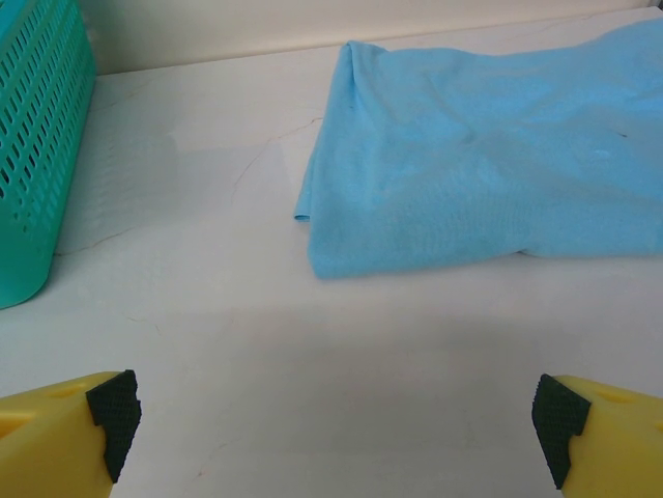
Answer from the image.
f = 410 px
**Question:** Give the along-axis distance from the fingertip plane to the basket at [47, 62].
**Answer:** 0.215 m.

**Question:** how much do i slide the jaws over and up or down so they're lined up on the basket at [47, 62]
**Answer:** 0.185 m left and 0.063 m up.

